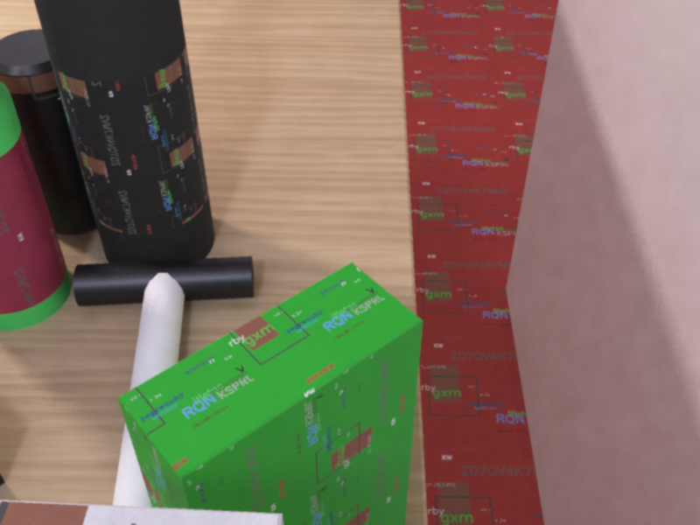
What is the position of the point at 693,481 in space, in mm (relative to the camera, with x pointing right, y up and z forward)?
(263, -168, 638)

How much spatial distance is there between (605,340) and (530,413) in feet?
1.32

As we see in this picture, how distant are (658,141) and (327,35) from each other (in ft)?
1.04

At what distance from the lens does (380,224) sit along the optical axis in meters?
0.59

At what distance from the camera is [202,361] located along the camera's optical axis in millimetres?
286

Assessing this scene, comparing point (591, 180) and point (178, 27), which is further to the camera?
point (591, 180)

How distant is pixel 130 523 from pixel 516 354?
1231 mm

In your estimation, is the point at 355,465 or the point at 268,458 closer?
the point at 268,458

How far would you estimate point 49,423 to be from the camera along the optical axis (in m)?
0.47

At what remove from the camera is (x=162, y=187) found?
506mm

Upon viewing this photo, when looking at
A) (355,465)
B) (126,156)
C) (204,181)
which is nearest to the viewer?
(355,465)

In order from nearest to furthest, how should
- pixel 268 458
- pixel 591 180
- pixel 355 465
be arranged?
1. pixel 268 458
2. pixel 355 465
3. pixel 591 180

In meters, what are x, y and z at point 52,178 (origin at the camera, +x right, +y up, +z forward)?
(-0.194, 0.055, 0.545)

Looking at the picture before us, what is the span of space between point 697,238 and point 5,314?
494mm

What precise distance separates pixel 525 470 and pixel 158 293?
84.3 centimetres

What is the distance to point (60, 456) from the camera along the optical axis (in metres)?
0.46

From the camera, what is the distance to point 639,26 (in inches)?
30.62

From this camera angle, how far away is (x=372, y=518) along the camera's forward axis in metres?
0.37

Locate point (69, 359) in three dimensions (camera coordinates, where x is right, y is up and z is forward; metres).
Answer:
(-0.169, -0.058, 0.504)

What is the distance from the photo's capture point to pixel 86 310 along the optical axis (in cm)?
53.3

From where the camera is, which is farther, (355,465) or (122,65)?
(122,65)

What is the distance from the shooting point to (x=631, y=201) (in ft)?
2.61

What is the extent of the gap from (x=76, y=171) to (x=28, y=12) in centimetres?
36.1
